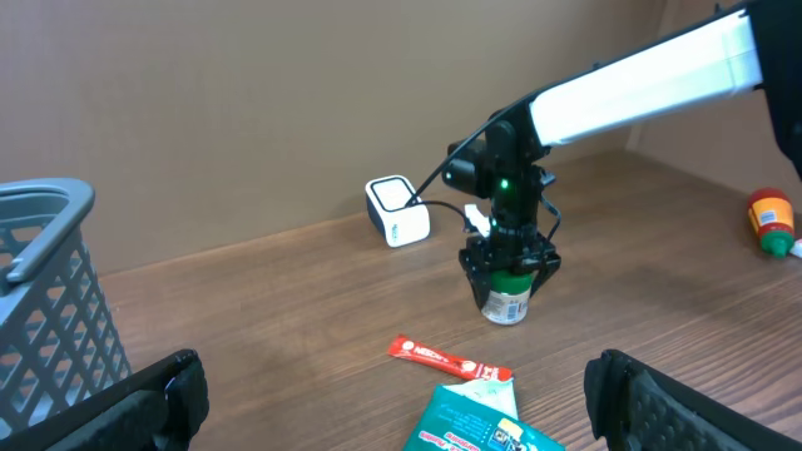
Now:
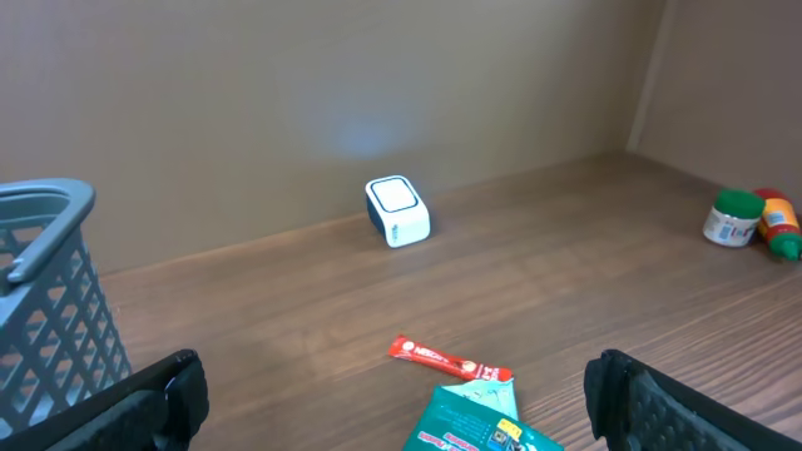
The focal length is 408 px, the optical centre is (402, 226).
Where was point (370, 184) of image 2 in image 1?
[370, 184]
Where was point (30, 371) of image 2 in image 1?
[29, 371]
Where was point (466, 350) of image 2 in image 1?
[466, 349]
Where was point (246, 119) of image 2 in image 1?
[245, 118]
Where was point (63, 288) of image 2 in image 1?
[62, 288]
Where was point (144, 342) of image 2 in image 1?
[144, 342]
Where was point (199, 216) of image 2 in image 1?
[199, 215]
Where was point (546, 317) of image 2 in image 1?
[546, 317]
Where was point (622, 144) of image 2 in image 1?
[621, 144]
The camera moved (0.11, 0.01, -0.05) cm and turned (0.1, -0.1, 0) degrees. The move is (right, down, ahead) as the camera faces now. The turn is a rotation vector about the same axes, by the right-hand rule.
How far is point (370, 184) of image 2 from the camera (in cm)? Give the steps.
Same point in image 1: (370, 184)
Lens distortion: small
Without the rotation = (370, 184) rotated by (-0.1, 0.1, 0) degrees = (371, 185)
Shift in x = 371 - 370 = 1 px, too small to triangulate
Depth by eye ~ 76.3 cm
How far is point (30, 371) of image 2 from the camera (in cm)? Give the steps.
Same point in image 1: (29, 371)
Lens distortion: small
Without the rotation = (29, 371) rotated by (-0.1, 0.1, 0) degrees = (30, 372)
Shift in y = 372 - 371 = 1 px, too small to triangulate
Depth by eye ~ 27.5 cm
